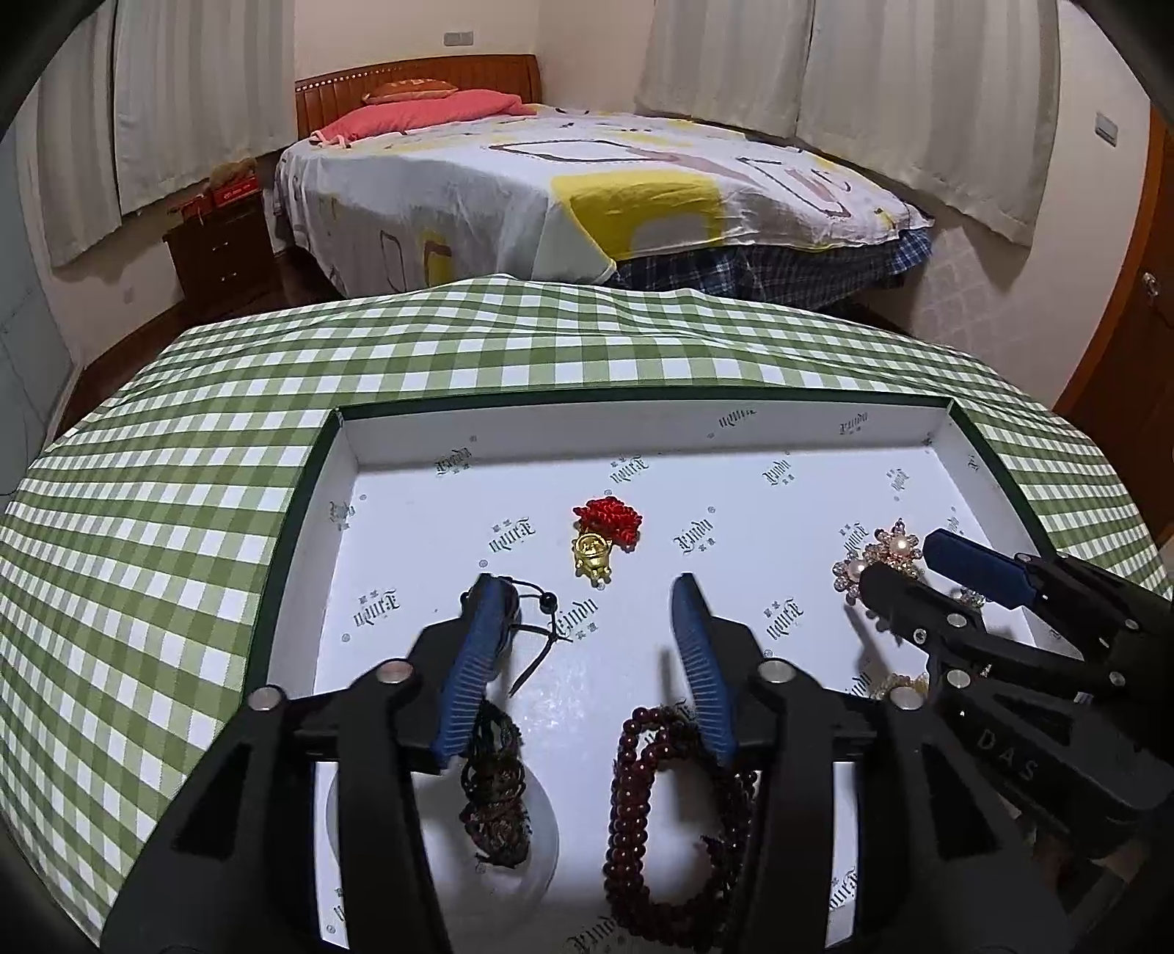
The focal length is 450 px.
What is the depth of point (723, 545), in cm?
17.2
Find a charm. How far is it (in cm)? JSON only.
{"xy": [593, 551], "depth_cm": 16.4}
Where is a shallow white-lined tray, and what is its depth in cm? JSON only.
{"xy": [752, 494], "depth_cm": 19.0}
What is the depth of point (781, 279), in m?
0.616
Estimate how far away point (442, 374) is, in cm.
23.9
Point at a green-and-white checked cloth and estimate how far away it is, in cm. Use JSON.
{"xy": [205, 419], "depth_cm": 21.3}
